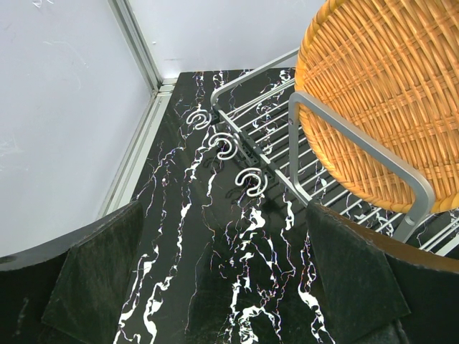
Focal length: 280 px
**which way should the orange woven plate at column 378, row 59 move sideways to be horizontally centered in the image? one word please.**
Left.

**The dish rack at column 268, row 135 is the destination. Which way should the orange woven plate at column 378, row 59 be pushed: left or right?**
Left.

**Thinking about the orange woven plate at column 378, row 59, would the dish rack at column 268, row 135 need to go farther away from the camera or closer to the camera to end up in the same spot?**
Closer.

